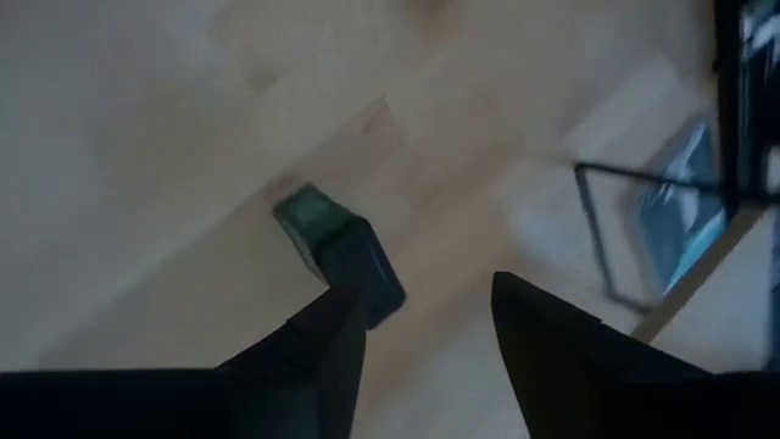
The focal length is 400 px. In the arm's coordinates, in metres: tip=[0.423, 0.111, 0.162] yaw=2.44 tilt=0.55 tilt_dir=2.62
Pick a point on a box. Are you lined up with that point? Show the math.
Box: pixel (335, 249)
Going straight down, the gripper lands at: (276, 192)
Offset right in the picture ≈ 0.005 m
Offset up in the picture ≈ -0.013 m
Picture right, in the arm's axes = (cos(yaw), sin(yaw)) = (cos(2.44), sin(2.44)) = (-0.764, 0.645)
Picture up, in the arm's axes = (-sin(yaw), cos(yaw)) = (-0.645, -0.764)
Move = offset right · picture right + offset up · picture up = 0.005 · (-0.764, 0.645) + (-0.013) · (-0.645, -0.764) = (0.005, 0.013) m
New position = tip + move = (0.423, 0.111) + (0.005, 0.013) = (0.428, 0.124) m
Length of the move = √(0.005² + 0.013²) = 0.014 m
Lined up (within 0.02 m)? 0.014 < 0.02, so yes
